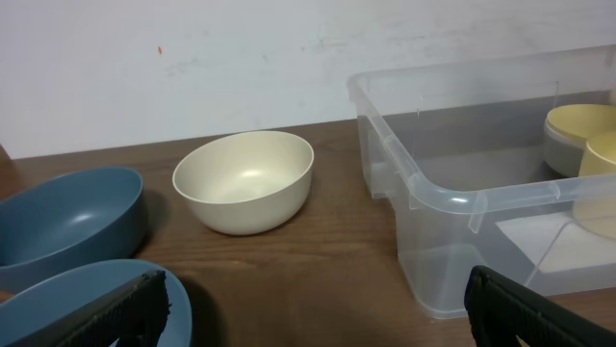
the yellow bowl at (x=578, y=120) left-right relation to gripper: right
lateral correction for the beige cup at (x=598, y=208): right
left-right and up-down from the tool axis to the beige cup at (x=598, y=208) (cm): 17.0 to the right; 2.6 down
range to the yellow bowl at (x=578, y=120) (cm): 36.3
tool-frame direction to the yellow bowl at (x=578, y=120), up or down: down
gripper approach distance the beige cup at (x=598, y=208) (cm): 8.4
